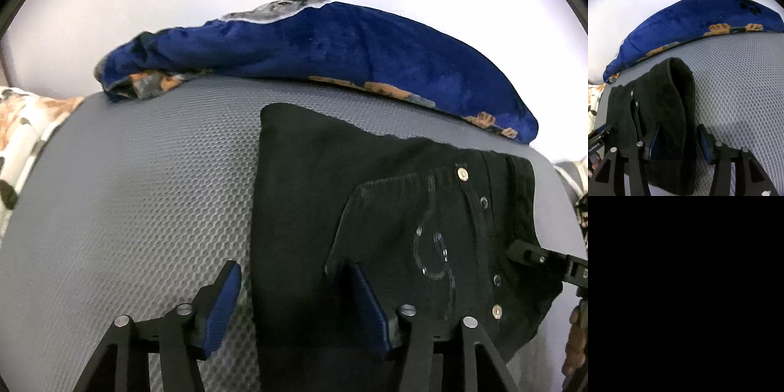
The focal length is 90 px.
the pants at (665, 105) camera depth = 10.7 centimetres
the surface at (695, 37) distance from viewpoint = 19.4 centimetres
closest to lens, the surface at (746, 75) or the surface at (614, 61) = the surface at (746, 75)
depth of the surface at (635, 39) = 20.0 centimetres
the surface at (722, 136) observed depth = 10.5 centimetres
